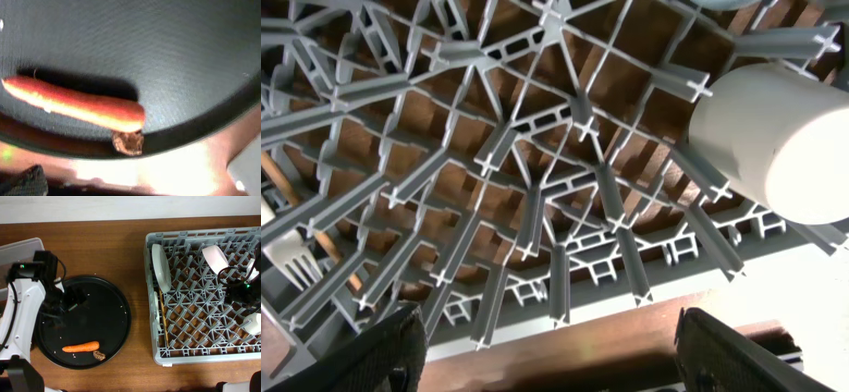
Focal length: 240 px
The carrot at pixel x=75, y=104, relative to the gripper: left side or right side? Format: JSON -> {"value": "left"}
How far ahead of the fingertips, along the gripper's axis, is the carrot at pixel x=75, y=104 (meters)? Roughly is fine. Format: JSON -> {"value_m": 0.12}
